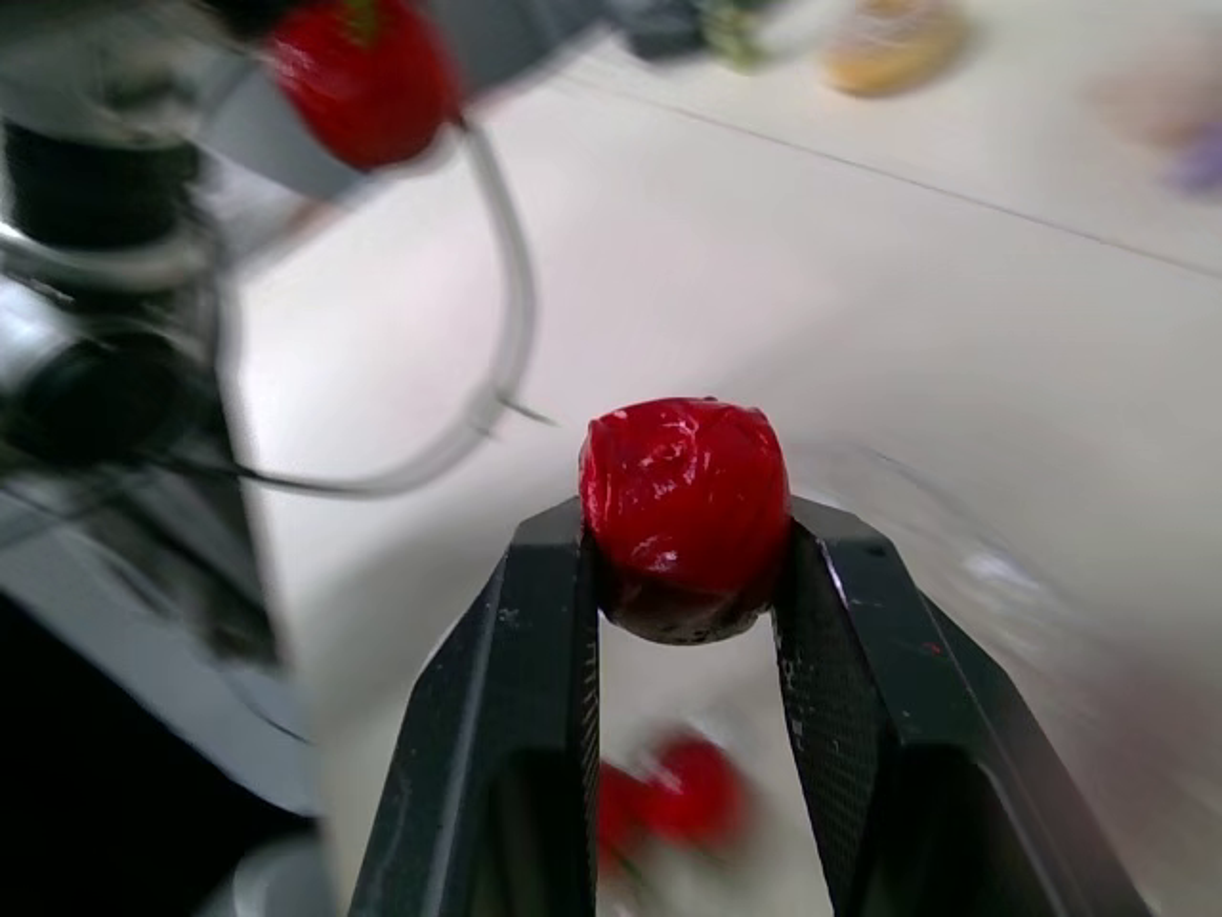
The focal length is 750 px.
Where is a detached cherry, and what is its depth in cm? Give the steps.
Pixel: (686, 480)
Endpoints: (673, 399), (702, 642)
Size in the image = sqrt((702 - 673)^2 + (642 - 399)^2) = 245 px
Real size ≈ 2.8 cm
Depth = focal length * real size / size in the image = 750 * 2.8 / 245 = 8.6 cm
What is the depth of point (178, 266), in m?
0.276
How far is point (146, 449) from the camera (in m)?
0.293
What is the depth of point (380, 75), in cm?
10.5
